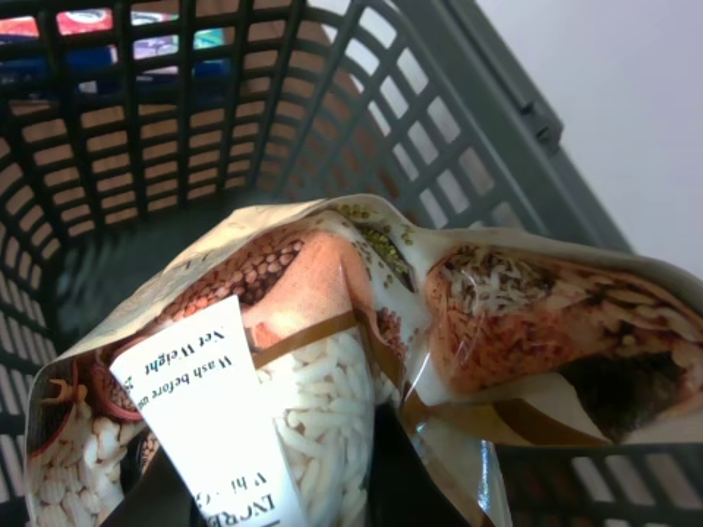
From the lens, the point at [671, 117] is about 321 mm away.
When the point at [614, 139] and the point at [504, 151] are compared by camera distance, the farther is the point at [614, 139].
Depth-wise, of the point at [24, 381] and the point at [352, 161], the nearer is the point at [24, 381].
